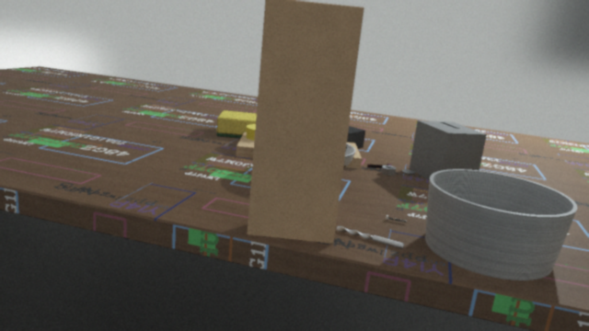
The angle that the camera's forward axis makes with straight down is 74°.
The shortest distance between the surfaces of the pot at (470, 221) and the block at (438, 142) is 5.5 inches.
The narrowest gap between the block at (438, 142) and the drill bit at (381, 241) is 9.5 inches.
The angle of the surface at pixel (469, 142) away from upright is 0°.
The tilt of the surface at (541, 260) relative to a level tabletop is 84°.
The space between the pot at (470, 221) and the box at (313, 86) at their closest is 3.6 inches.
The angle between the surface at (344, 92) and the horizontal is 90°.
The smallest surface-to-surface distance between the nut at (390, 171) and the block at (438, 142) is 1.6 inches.
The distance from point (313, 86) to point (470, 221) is 7.3 inches.
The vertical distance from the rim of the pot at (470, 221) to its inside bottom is 2.4 inches.
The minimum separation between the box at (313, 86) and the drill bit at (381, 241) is 0.2 inches.
